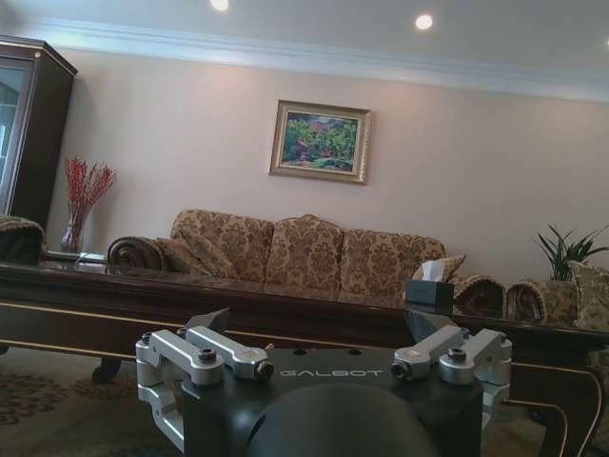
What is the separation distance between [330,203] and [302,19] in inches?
57.12

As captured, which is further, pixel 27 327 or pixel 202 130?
pixel 202 130

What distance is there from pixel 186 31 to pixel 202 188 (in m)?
1.373

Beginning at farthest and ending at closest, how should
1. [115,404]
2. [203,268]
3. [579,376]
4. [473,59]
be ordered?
1. [473,59]
2. [203,268]
3. [115,404]
4. [579,376]

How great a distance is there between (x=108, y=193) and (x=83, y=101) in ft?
2.801

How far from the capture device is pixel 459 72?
10.369 feet

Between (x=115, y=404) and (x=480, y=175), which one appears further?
(x=480, y=175)

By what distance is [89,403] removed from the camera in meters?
1.365

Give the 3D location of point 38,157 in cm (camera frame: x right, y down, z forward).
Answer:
(-202.3, -57.9, 286.1)

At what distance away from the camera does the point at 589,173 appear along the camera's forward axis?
3058mm

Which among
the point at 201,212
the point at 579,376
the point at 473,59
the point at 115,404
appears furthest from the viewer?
the point at 473,59

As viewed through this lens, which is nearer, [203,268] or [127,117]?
[203,268]

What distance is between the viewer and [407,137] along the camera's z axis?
3.112m

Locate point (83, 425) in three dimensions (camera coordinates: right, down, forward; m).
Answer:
(-0.698, 0.625, 1.191)

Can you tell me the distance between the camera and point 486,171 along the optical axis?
3069 millimetres

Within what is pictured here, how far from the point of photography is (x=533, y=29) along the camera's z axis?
266.4 cm

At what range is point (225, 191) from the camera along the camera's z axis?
306.8 cm

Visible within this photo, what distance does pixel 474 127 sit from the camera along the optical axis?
311.7 cm

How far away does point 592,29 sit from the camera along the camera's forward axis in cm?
262.0

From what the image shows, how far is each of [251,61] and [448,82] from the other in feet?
5.588

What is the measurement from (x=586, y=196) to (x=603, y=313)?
6.285 ft

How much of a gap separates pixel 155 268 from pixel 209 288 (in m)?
1.334

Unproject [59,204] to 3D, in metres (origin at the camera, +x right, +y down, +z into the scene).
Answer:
(-1.991, -0.231, 3.066)
